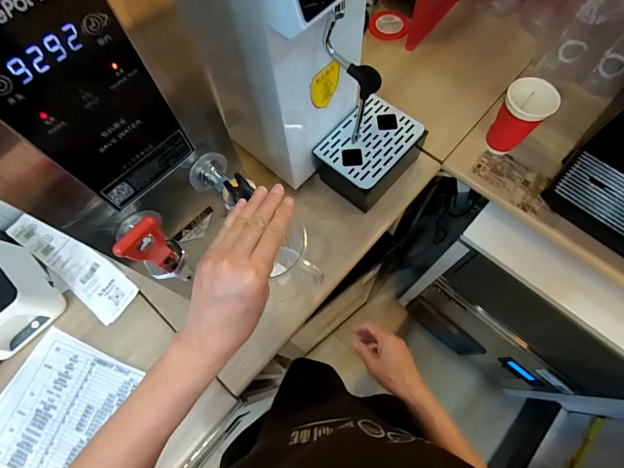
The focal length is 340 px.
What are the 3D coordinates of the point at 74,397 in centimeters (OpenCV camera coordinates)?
(-41.7, 28.7, 59.2)

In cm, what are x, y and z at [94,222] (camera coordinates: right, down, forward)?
(-22.4, -1.2, 34.8)

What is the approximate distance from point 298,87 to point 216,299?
0.34 metres

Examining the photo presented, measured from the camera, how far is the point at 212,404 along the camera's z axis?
0.57 meters

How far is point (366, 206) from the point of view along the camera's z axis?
26.79 inches

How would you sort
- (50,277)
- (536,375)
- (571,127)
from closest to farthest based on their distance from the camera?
(50,277)
(571,127)
(536,375)

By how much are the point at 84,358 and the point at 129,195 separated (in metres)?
0.45

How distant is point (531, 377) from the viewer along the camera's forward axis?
38.91 inches

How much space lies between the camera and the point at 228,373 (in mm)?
576

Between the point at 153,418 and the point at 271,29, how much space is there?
15.29 inches

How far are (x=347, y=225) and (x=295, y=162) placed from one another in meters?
0.16

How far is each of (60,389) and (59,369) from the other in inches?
1.42

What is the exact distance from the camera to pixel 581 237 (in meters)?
0.64

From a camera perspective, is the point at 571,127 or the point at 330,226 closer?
the point at 330,226

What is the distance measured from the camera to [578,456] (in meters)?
0.97

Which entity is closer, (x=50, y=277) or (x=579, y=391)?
(x=50, y=277)

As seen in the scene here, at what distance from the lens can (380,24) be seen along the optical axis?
88.1 cm

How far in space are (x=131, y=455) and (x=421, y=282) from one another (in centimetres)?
93.3

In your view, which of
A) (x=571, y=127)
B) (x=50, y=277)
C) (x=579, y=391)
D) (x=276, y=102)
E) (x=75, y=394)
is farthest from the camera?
(x=579, y=391)

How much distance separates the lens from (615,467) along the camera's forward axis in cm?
83.5

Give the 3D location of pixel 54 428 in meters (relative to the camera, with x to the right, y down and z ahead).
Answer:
(-0.439, 0.332, 0.576)

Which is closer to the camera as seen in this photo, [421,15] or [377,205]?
[377,205]

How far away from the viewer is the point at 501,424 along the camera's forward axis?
120.7cm
